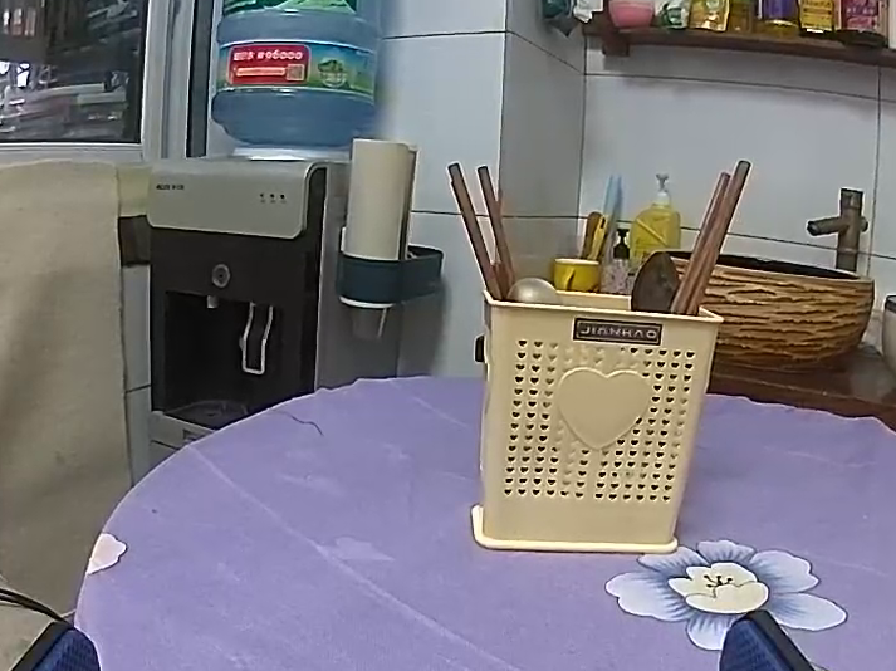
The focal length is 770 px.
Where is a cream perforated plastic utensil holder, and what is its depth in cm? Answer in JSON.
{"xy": [592, 387], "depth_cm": 44.1}
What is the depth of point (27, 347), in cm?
101.5
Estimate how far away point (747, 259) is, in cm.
127.0
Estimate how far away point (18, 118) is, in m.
0.99
